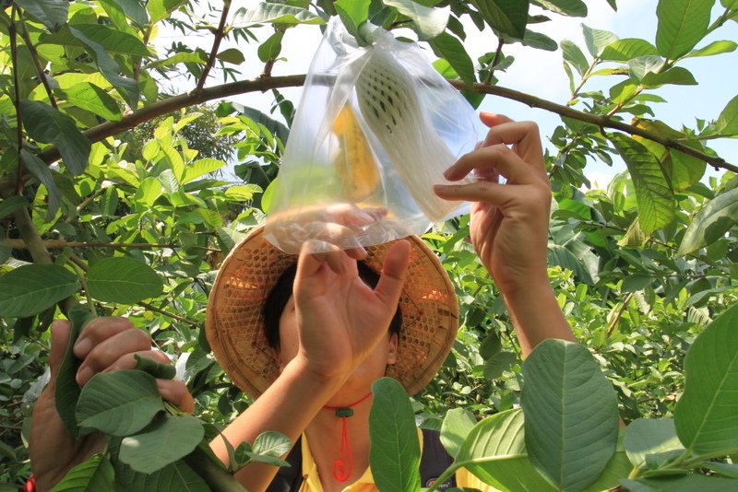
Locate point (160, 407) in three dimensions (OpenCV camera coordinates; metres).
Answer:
(-0.16, 0.13, 0.50)

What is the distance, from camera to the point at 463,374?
2.27 meters

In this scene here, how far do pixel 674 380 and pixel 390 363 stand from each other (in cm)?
157

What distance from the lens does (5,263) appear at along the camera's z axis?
3.30 ft

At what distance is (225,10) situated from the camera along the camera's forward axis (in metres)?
0.72

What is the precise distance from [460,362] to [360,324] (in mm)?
1178

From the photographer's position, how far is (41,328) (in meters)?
0.99

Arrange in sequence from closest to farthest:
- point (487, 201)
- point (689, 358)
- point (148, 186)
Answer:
1. point (689, 358)
2. point (487, 201)
3. point (148, 186)

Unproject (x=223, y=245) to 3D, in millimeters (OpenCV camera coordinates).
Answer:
(-319, -1, 1402)

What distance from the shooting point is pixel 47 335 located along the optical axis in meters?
1.63

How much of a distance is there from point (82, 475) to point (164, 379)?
0.44 feet

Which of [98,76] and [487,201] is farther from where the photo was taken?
[98,76]

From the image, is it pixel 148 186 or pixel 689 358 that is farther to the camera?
pixel 148 186

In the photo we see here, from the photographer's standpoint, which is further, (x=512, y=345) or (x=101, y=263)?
(x=512, y=345)

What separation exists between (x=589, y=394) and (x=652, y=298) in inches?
68.4

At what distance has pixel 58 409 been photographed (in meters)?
0.57

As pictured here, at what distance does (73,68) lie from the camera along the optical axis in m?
1.00

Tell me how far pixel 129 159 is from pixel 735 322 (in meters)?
2.99

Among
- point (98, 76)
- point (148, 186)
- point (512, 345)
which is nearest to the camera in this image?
point (98, 76)

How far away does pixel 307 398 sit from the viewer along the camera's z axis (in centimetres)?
93

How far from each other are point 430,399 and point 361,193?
1.31 meters

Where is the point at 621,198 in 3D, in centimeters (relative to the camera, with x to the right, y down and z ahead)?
(69, -13, 174)

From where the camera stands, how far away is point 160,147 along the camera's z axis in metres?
1.64
